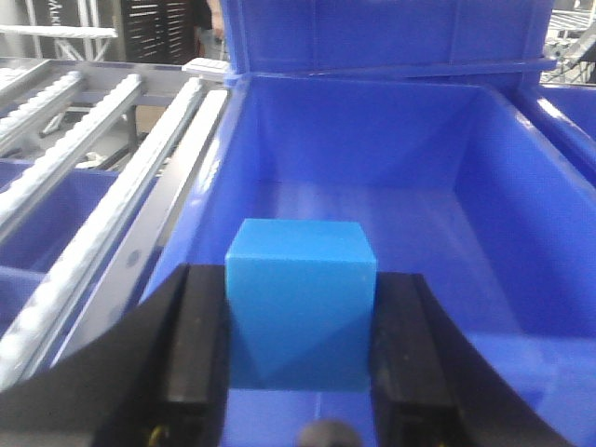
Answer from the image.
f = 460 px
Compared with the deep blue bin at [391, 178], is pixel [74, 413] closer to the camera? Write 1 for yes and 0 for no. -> 1
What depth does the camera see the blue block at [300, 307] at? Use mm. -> Around 105 mm
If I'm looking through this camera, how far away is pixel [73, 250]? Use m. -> Around 0.577 m
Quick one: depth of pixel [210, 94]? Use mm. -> Around 964 mm
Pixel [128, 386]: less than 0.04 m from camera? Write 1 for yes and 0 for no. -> 0
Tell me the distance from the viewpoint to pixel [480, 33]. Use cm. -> Around 62.2 cm
